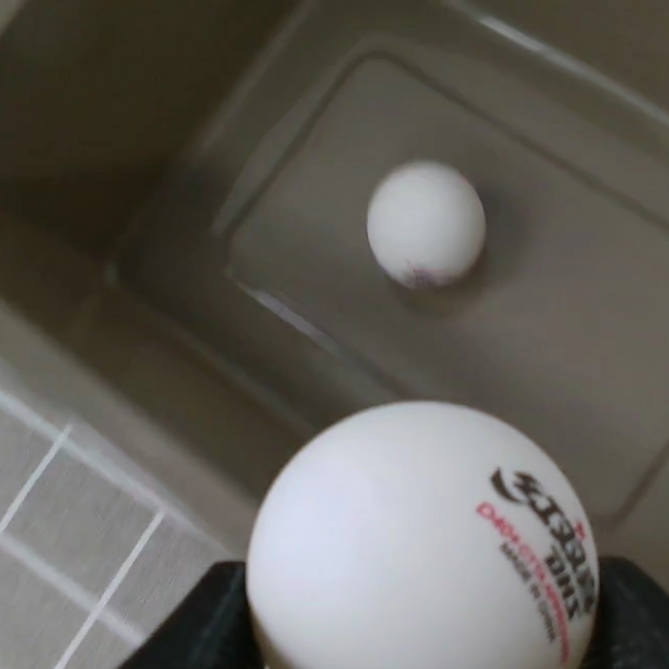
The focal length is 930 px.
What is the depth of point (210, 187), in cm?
36.1
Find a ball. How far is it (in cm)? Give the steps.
Location: (425, 553)
Endpoints: (248, 572), (597, 572)
Span in the image = 597 - 248 = 349 px
Physical span ~ 3.9 cm
Depth = focal length * physical span / span in the image = 930 * 3.9 / 349 = 10.4 cm
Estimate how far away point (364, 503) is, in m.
0.098
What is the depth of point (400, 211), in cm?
30.7
